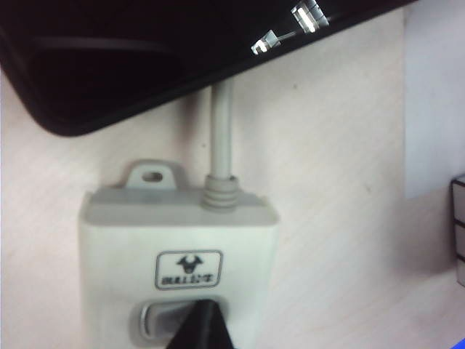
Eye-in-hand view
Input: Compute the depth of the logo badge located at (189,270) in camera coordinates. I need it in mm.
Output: 94 mm
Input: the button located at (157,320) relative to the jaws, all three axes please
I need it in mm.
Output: 14 mm left, 3 mm down, 2 mm back
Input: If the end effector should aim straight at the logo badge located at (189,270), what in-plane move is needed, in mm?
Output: 5 mm left, 10 mm up
